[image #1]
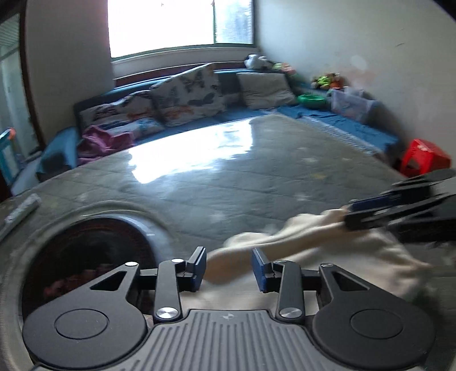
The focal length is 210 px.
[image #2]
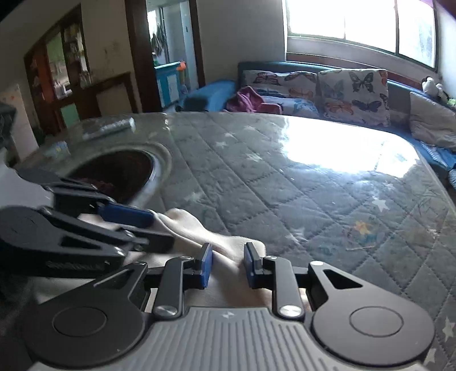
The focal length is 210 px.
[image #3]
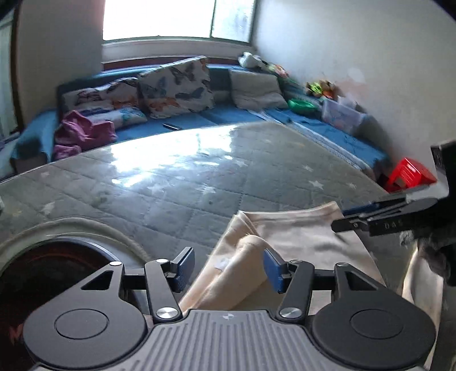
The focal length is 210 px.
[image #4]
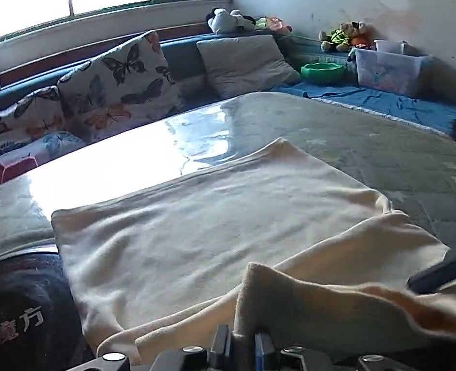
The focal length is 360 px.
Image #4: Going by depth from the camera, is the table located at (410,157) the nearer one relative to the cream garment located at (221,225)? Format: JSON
{"answer": false}

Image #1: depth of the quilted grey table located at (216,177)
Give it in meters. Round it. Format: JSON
{"answer_m": 0.4}

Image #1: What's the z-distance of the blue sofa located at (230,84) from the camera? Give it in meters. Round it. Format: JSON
{"answer_m": 1.9}

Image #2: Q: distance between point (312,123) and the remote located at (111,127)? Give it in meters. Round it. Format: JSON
{"answer_m": 0.5}

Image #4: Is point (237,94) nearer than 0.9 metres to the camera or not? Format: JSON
{"answer": false}

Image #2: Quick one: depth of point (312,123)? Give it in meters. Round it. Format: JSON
{"answer_m": 0.4}

